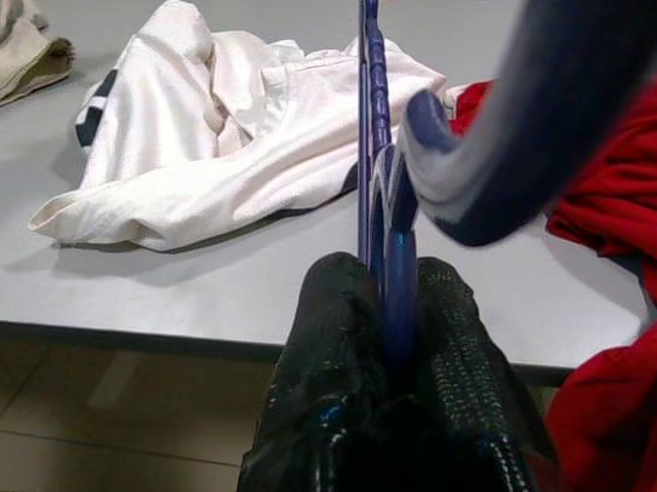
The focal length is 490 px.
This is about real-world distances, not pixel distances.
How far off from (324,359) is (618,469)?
222 mm

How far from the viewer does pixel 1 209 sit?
35.5 centimetres

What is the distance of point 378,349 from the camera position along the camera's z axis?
6.5 cm

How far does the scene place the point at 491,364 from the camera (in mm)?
62

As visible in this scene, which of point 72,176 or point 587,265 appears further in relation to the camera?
point 72,176

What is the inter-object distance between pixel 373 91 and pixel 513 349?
156mm

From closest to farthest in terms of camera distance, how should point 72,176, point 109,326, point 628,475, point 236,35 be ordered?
point 628,475 < point 109,326 < point 72,176 < point 236,35

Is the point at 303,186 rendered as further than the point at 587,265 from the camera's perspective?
Yes

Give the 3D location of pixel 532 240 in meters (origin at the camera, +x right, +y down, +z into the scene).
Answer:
(0.125, -0.003, 0.301)

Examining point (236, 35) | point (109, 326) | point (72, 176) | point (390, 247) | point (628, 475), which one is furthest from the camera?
point (236, 35)

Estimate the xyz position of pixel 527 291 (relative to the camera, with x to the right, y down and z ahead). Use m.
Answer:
(0.110, 0.026, 0.269)

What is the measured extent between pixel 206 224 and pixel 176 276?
0.035m

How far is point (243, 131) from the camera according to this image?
0.399 m

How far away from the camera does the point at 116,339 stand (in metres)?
0.267

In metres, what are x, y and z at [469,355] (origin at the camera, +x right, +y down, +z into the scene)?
(0.018, 0.014, 0.062)

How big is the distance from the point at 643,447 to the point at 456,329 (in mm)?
204

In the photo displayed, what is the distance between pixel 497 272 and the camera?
11.10 inches

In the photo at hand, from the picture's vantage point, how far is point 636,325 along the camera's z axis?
246 millimetres

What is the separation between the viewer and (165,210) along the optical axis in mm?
294

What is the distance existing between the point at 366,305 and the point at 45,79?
56.8cm

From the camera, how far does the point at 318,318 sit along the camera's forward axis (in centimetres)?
6.8

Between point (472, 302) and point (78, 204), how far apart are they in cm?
27.7

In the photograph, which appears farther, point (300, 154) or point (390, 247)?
point (300, 154)
